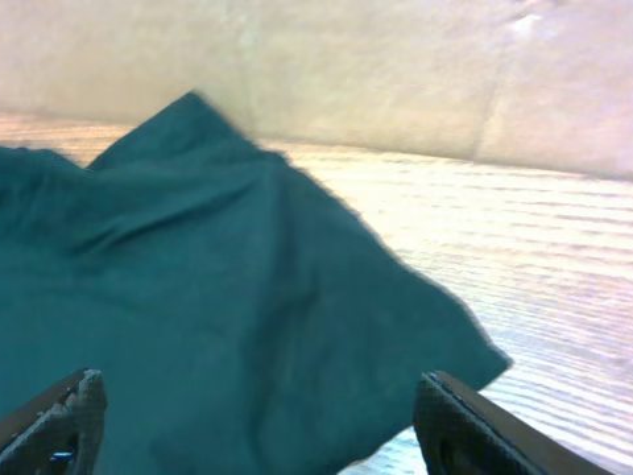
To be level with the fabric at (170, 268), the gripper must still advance 152 mm.
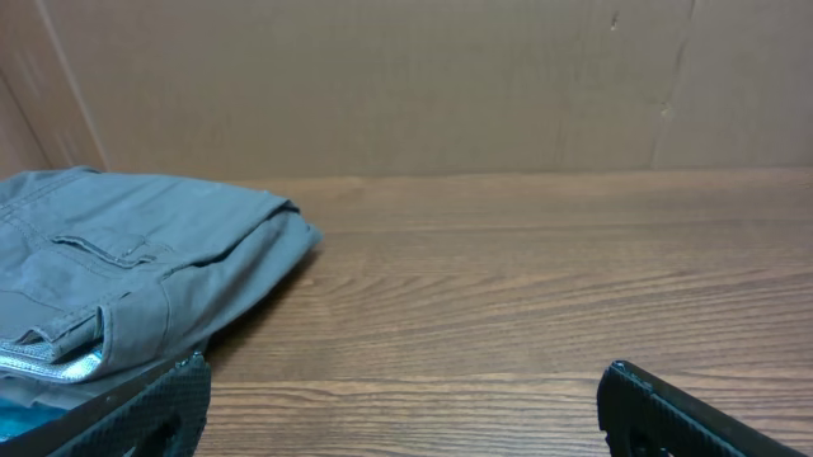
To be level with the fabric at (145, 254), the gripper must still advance 219 mm.
